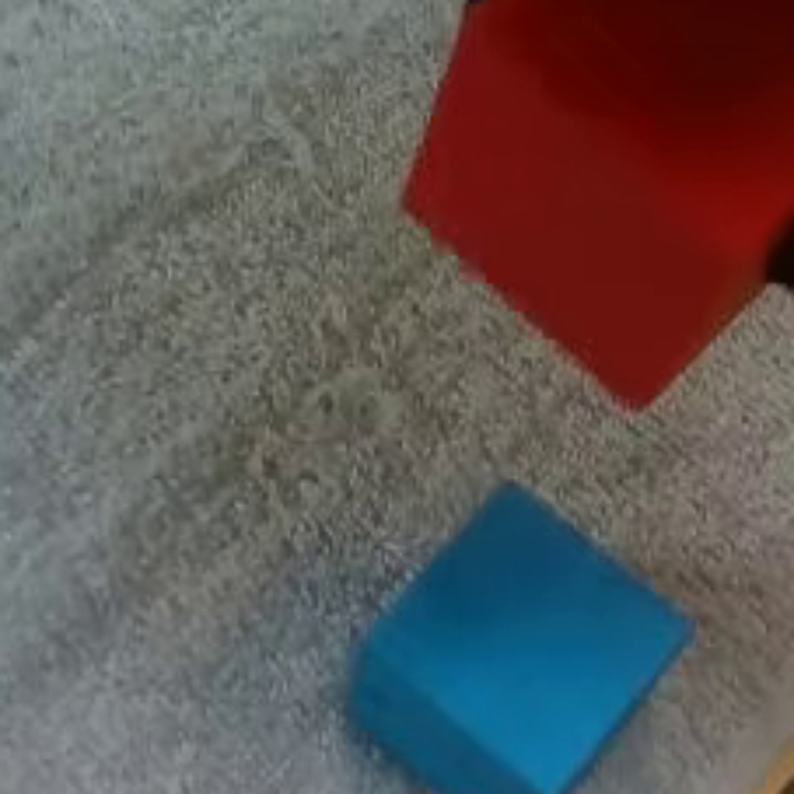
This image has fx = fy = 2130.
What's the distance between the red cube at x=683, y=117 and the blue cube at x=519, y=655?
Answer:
14 cm
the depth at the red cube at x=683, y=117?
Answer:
22 cm
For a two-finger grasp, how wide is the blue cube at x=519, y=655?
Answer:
4 cm
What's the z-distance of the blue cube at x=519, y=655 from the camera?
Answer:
34 cm
